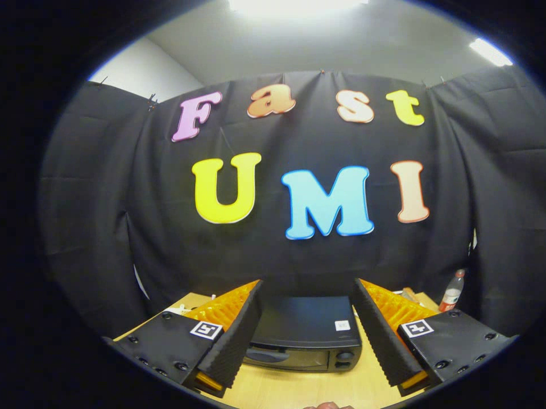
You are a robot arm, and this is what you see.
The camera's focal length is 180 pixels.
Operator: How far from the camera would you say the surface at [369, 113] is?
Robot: 27.5 in
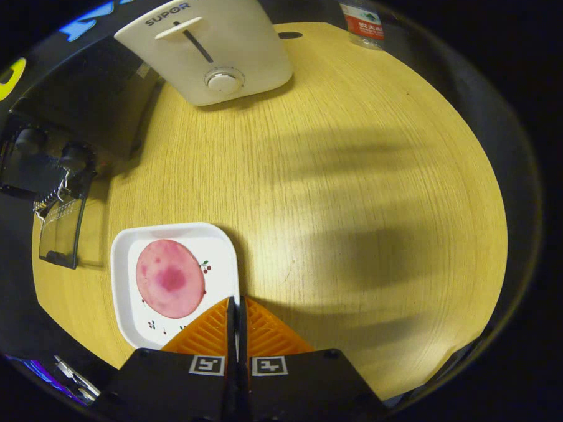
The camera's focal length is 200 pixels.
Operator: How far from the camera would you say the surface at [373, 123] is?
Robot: 6.5 in
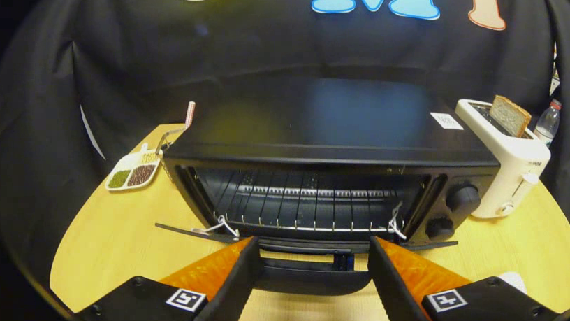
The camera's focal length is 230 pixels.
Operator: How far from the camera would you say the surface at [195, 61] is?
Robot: 21.0 in
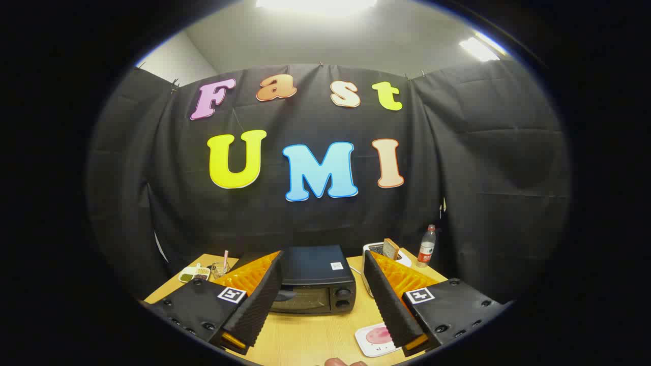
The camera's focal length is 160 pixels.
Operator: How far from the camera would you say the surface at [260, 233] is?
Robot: 27.3 in
